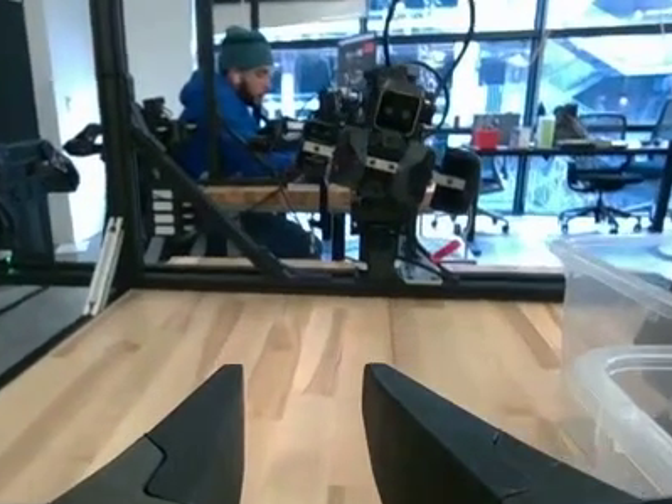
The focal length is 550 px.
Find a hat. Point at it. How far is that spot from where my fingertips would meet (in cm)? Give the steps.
Where the fingertips would meet: pixel (314, 398), depth ~ 10.9 cm
Hat: pixel (243, 48), depth ~ 177.0 cm
Forward = object depth - fingertip depth = 177.0 - 10.9 = 166.1 cm
Right of the fingertips ~ -6.8 cm
Down from the fingertips ~ -85.3 cm
Distance = sqrt(forward**2 + right**2 + down**2) = sqrt(166.1**2 + (-6.8)**2 + (-85.3)**2) = 186.8 cm
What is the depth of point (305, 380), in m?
0.523
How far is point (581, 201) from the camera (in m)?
3.821
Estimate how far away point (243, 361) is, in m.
0.567
